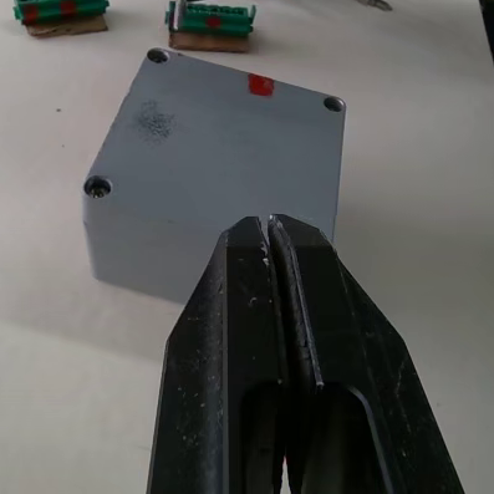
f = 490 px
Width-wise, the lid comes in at 78 millimetres.
